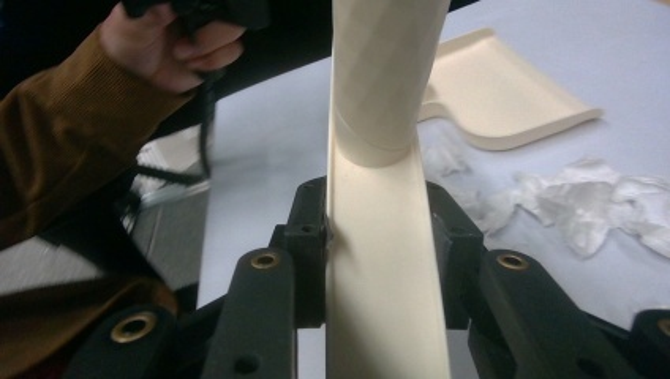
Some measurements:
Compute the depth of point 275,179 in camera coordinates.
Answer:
Roughly 34.3 centimetres.
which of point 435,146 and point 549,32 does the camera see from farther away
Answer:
Point 549,32.
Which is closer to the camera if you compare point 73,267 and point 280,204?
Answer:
Point 280,204.
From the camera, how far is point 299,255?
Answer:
Roughly 7.7 centimetres.
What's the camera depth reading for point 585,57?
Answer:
Roughly 32.7 centimetres.
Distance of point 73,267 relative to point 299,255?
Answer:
Roughly 147.4 centimetres.
